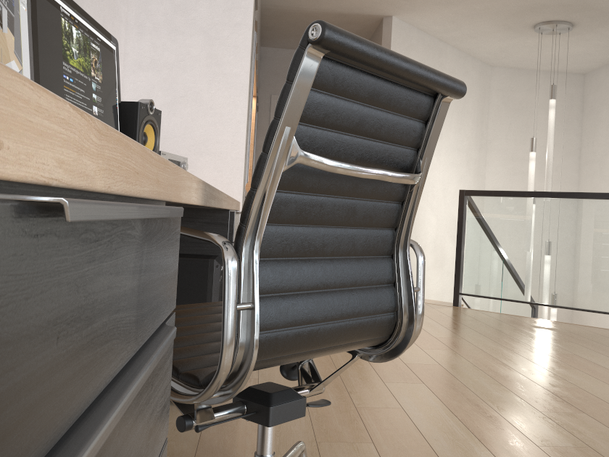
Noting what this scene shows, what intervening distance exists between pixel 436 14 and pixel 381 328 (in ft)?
17.6

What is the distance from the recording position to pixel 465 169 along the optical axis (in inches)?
295

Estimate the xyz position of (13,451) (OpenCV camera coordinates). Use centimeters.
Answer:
(-12, 9, 27)

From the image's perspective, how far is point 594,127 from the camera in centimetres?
770

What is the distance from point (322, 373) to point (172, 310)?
2221 mm

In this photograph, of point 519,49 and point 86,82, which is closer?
point 86,82

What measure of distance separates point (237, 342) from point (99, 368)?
595 millimetres

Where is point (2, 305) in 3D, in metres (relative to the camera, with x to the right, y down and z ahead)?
(-0.11, 0.03, 0.25)

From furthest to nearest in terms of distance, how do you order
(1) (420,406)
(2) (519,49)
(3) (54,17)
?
(2) (519,49) > (1) (420,406) > (3) (54,17)

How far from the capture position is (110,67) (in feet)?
7.20

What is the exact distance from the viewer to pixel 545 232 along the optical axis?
5.00m

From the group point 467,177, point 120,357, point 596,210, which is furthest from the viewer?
point 467,177

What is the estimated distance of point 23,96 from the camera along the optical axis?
0.25 meters

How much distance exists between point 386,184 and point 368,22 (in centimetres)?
560

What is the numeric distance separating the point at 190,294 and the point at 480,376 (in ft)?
4.85

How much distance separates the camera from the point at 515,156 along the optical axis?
7.95 metres

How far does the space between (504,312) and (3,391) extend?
6.41m

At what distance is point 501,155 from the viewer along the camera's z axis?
7.94 meters

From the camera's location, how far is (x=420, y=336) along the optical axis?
3941 millimetres

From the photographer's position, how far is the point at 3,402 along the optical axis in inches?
10.0

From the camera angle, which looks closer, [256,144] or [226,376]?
[226,376]

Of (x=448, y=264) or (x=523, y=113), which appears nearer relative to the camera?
(x=448, y=264)

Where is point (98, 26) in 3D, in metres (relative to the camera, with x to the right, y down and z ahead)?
(-0.66, -0.65, 2.08)
